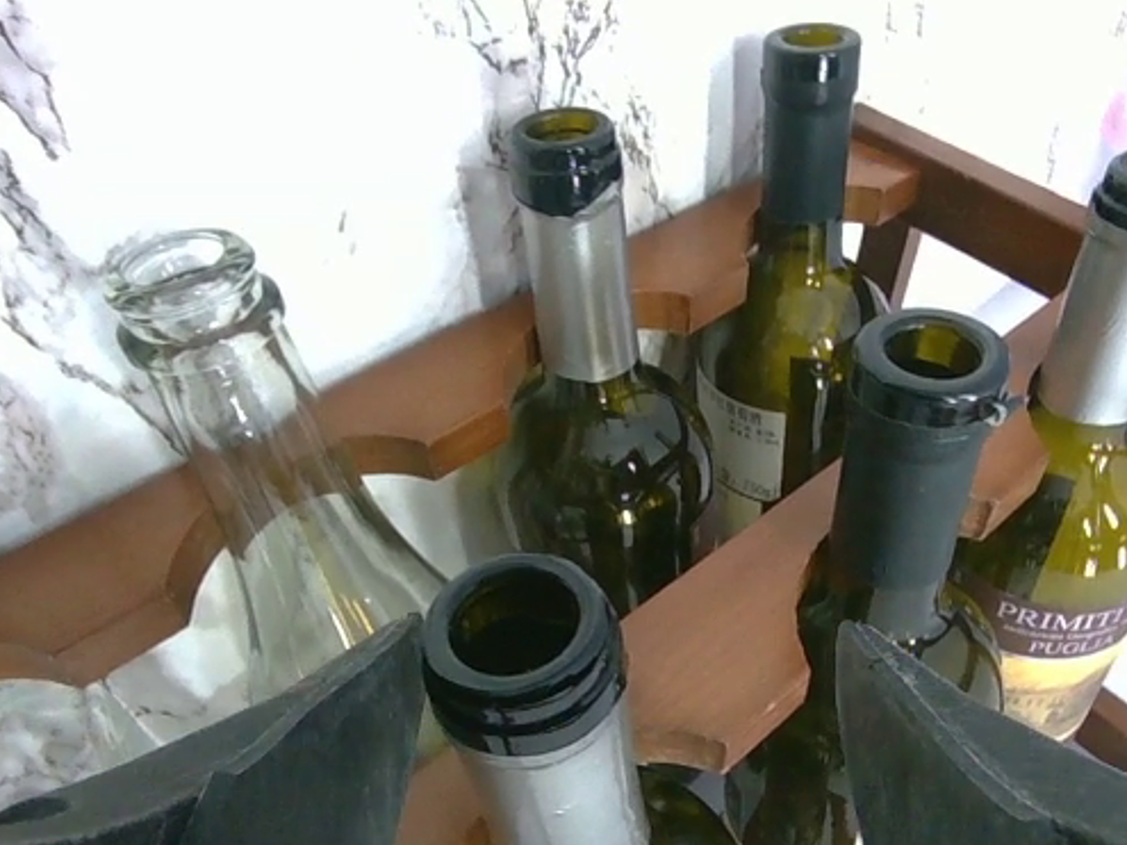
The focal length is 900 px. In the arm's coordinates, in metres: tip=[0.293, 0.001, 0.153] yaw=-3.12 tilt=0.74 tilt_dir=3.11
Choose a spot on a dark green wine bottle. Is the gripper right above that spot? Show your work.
Dark green wine bottle: at (777, 354)
Where the gripper would land: (241, 241)
Offset right in the picture ≈ 0.128 m
Offset up in the picture ≈ -0.079 m
Picture right, in the arm's axes = (cos(yaw), sin(yaw)) = (cos(-3.12), sin(-3.12)) = (-1.000, -0.022)
Picture up, in the arm's axes = (-sin(yaw), cos(yaw)) = (0.022, -1.000)
Move = offset right · picture right + offset up · picture up = 0.128 · (-1.000, -0.022) + (-0.079) · (0.022, -1.000) = (-0.130, 0.076) m
New position = tip + move = (0.293, 0.001) + (-0.130, 0.076) = (0.163, 0.077) m
Distance to move = √((-0.130)² + 0.076²) = 0.151 m
Lined up (within 0.02 m)? 0.151 ≥ 0.02, so no
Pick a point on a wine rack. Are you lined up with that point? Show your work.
Wine rack: at (105, 586)
Where the gripper would land: (241, 241)
Offset right in the picture ≈ -0.068 m
Offset up in the picture ≈ -0.039 m
Picture right, in the arm's axes = (cos(yaw), sin(yaw)) = (cos(-3.12), sin(-3.12)) = (-1.000, -0.022)
Picture up, in the arm's axes = (-sin(yaw), cos(yaw)) = (0.022, -1.000)
Move = offset right · picture right + offset up · picture up = -0.068 · (-1.000, -0.022) + (-0.039) · (0.022, -1.000) = (0.067, 0.040) m
New position = tip + move = (0.293, 0.001) + (0.067, 0.040) = (0.360, 0.041) m
Distance to move = √(0.067² + 0.040²) = 0.078 m
Lined up (within 0.02 m)? 0.078 ≥ 0.02, so no
